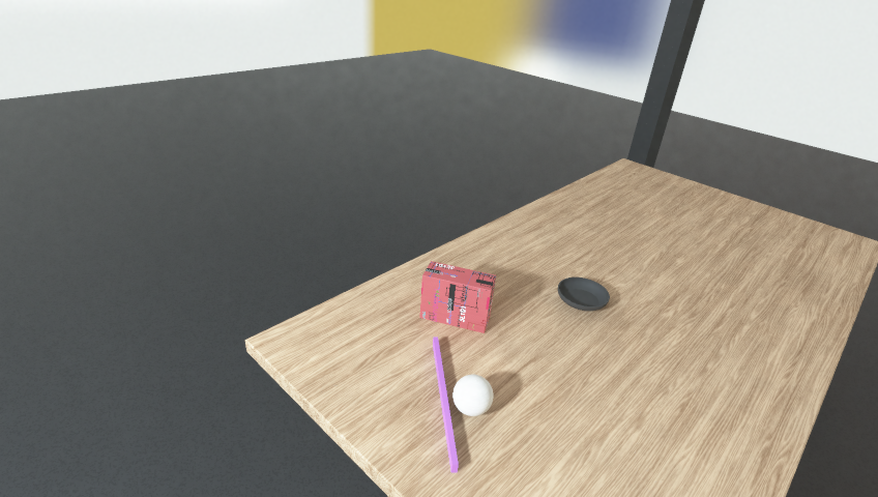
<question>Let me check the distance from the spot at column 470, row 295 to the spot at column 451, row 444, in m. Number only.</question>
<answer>0.268</answer>
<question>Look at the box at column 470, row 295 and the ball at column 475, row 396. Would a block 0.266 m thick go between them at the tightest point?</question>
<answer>no</answer>
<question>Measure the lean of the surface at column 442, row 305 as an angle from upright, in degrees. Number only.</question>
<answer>0</answer>
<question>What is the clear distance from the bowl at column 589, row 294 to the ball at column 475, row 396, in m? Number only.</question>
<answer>0.290</answer>
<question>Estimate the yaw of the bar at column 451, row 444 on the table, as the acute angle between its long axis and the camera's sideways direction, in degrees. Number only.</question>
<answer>84</answer>
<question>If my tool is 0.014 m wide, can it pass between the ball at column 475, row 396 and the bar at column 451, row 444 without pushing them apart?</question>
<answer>no</answer>
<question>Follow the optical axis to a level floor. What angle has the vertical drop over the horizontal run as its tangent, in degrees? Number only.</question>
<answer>31</answer>
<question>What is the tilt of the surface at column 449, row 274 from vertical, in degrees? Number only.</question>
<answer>89</answer>
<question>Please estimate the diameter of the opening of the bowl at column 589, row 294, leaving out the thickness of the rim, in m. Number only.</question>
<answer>0.095</answer>
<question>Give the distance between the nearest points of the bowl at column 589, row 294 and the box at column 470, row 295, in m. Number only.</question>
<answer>0.148</answer>
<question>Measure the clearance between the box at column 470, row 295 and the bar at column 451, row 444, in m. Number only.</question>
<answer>0.056</answer>
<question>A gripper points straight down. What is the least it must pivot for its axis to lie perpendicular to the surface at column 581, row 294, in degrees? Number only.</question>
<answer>1</answer>
